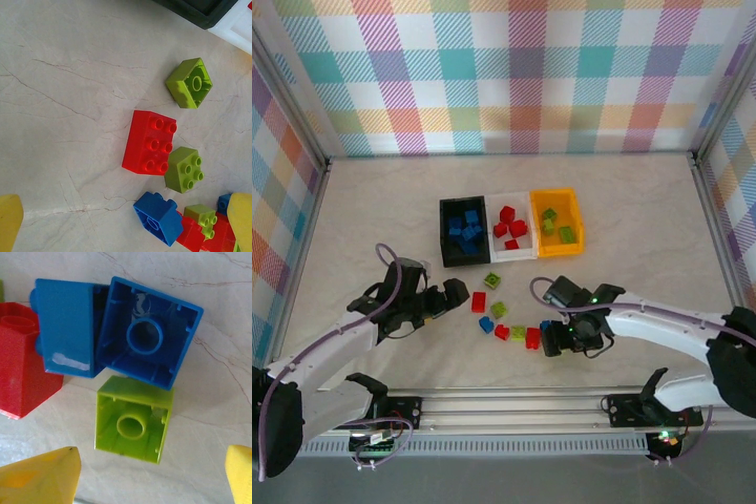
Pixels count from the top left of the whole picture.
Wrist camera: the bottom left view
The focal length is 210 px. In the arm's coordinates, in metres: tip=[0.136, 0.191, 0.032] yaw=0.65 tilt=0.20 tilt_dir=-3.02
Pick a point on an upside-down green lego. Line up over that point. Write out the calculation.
Upside-down green lego: at (133, 420)
Spot straight below the gripper: (151, 456)
Error right in the image ~ -0.010 m
Error up in the image ~ 0.014 m
Image right, in the arm's axes = (cos(yaw), sin(yaw)) = (cos(0.65), sin(0.65)) = (0.796, 0.605)
Image up, in the arm's axes = (-sin(yaw), cos(yaw)) = (-0.605, 0.796)
Move = error right * image right + error up * image up = -0.010 * (0.796, 0.605) + 0.014 * (-0.605, 0.796) = (-0.016, 0.005) m
Goal = tip + move = (0.136, 0.191) + (-0.016, 0.005) = (0.120, 0.196) m
Length of the move = sqrt((-0.016)**2 + 0.005**2) = 0.017 m
Lined up before moving (within 0.02 m)? 0.017 < 0.02, so yes
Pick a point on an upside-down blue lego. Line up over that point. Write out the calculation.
Upside-down blue lego: at (149, 338)
Spot straight below the gripper: (151, 456)
Error right in the image ~ -0.003 m
Error up in the image ~ 0.050 m
Image right, in the arm's axes = (cos(yaw), sin(yaw)) = (cos(0.65), sin(0.65)) = (0.796, 0.605)
Image up, in the arm's axes = (-sin(yaw), cos(yaw)) = (-0.605, 0.796)
Move = error right * image right + error up * image up = -0.003 * (0.796, 0.605) + 0.050 * (-0.605, 0.796) = (-0.033, 0.038) m
Goal = tip + move = (0.136, 0.191) + (-0.033, 0.038) = (0.103, 0.229) m
Length of the move = sqrt((-0.033)**2 + 0.038**2) = 0.050 m
Lined up before moving (within 0.02 m)? 0.050 >= 0.02, so no
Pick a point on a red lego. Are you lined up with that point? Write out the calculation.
Red lego: at (8, 372)
Spot straight below the gripper: (151, 456)
Error right in the image ~ -0.054 m
Error up in the image ~ 0.042 m
Image right, in the arm's axes = (cos(yaw), sin(yaw)) = (cos(0.65), sin(0.65)) = (0.796, 0.605)
Image up, in the arm's axes = (-sin(yaw), cos(yaw)) = (-0.605, 0.796)
Move = error right * image right + error up * image up = -0.054 * (0.796, 0.605) + 0.042 * (-0.605, 0.796) = (-0.068, 0.001) m
Goal = tip + move = (0.136, 0.191) + (-0.068, 0.001) = (0.068, 0.192) m
Length of the move = sqrt((-0.068)**2 + 0.001**2) = 0.068 m
Lined up (within 0.02 m)? 0.068 >= 0.02, so no
